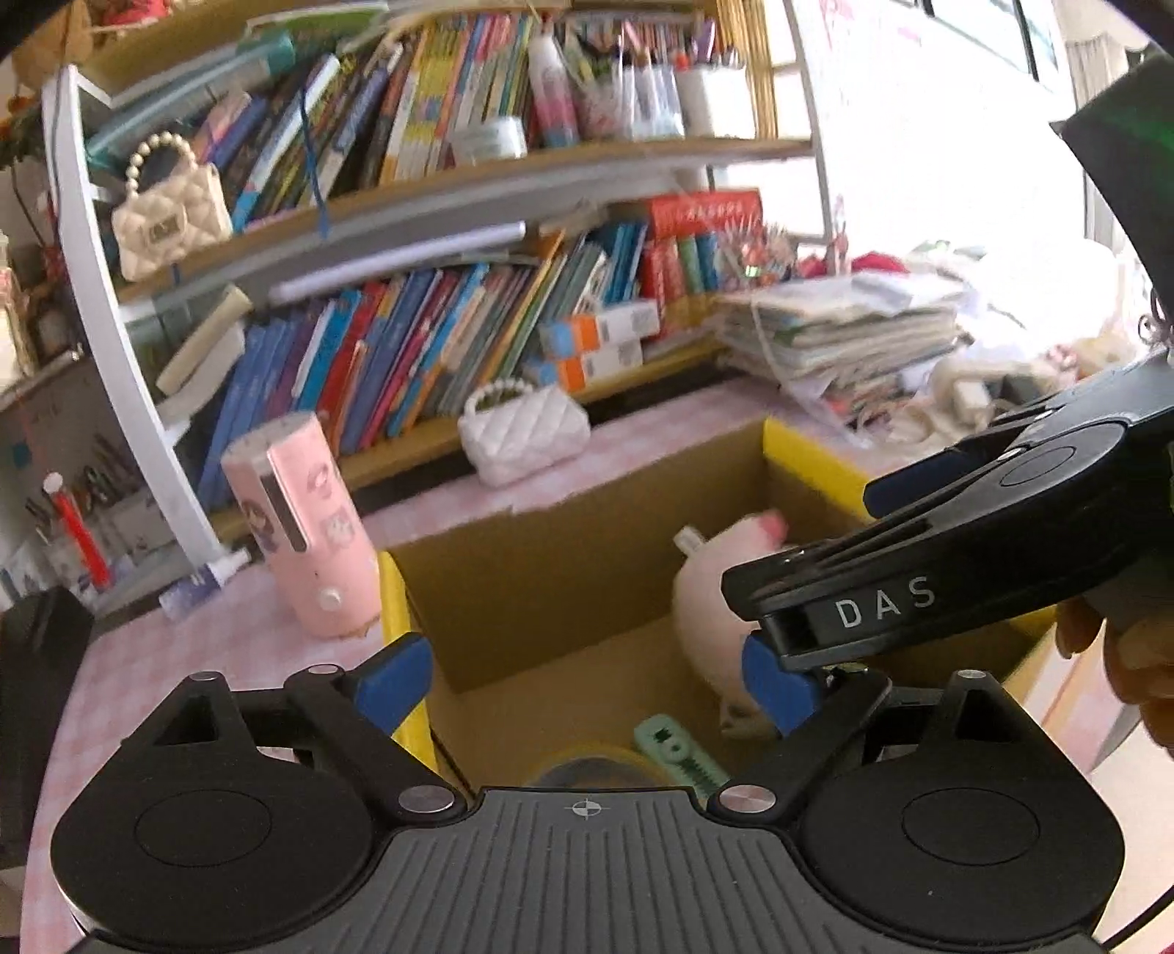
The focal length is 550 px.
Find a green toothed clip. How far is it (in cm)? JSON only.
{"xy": [678, 752], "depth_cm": 25.2}
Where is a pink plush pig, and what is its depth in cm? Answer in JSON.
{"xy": [704, 579], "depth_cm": 25.7}
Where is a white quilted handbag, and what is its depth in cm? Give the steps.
Position in the image: (525, 434)
Endpoints: (463, 450), (574, 400)
Size in pixels = √((574 − 463)² + (450 − 400)²) = 122 px
Physical size ≈ 13.0 cm
Distance from the camera = focal length × physical size ÷ size in pixels = 550 × 13.0 ÷ 122 = 58.6 cm
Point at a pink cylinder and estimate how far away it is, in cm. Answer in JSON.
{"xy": [296, 529], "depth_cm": 34.4}
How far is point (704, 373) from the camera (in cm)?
74.0
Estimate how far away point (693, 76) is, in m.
0.509
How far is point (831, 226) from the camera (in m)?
0.689
